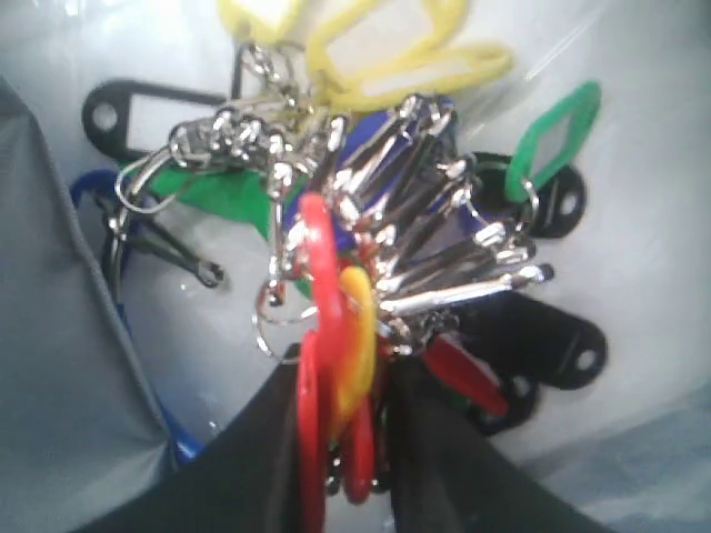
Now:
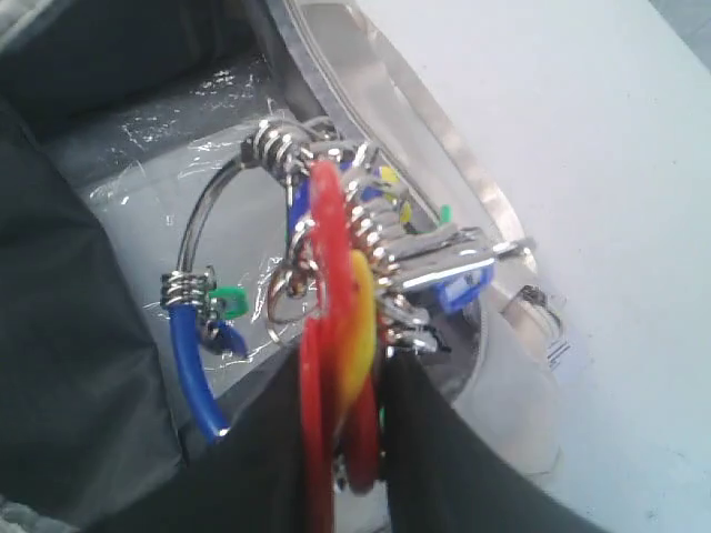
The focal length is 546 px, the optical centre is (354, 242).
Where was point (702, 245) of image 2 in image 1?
out of view
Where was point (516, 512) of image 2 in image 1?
on the gripper
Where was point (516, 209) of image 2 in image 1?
out of view
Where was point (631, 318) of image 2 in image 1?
out of view
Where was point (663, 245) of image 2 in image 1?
out of view
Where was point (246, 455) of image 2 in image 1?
on the gripper
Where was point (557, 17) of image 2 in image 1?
out of view
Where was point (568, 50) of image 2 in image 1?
out of view
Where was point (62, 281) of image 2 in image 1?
out of view
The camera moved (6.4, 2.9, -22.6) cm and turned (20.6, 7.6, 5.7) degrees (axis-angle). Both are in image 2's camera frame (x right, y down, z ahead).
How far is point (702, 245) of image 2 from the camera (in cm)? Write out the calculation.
In image 1: out of view, so can't triangulate
Depth by eye ≈ 47.1 cm
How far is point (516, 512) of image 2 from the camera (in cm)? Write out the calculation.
In image 1: it moves with the camera, so can't triangulate
Depth by eye ≈ 6.4 cm
